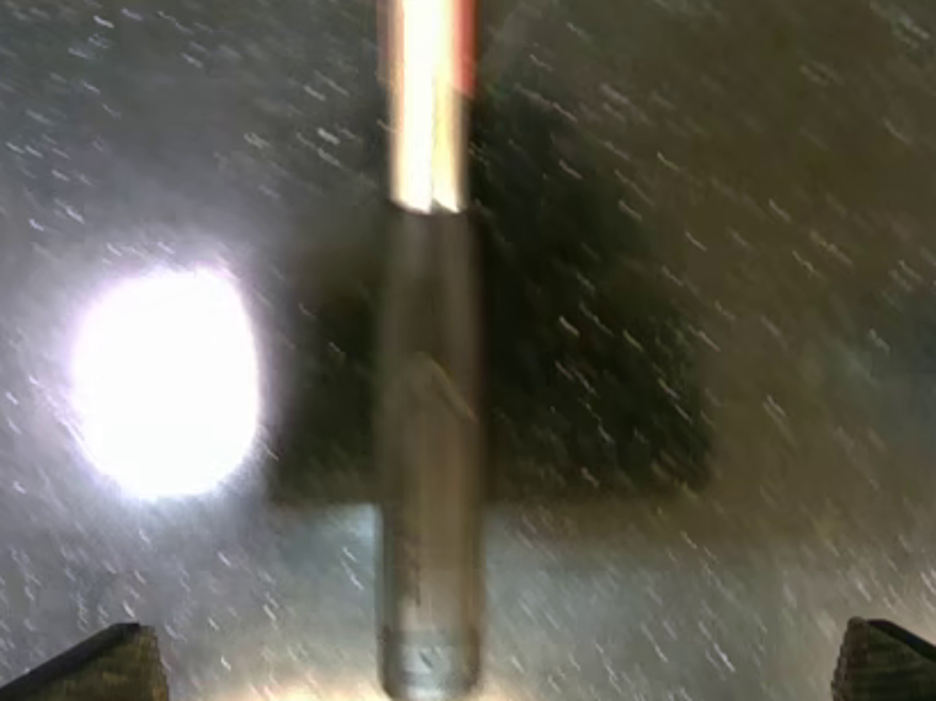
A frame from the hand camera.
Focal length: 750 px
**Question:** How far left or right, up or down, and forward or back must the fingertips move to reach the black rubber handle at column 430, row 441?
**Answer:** Left 1.1 cm; up 1.8 cm; forward 1.8 cm.

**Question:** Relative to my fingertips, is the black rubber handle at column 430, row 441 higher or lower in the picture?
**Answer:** Higher.

